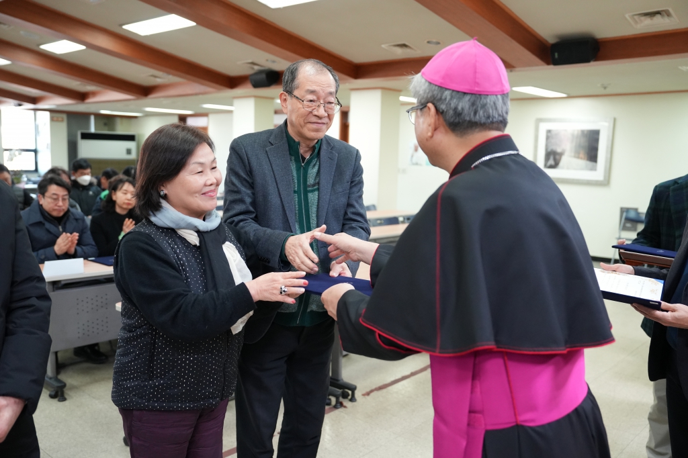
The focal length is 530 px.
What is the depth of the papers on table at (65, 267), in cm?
392.6
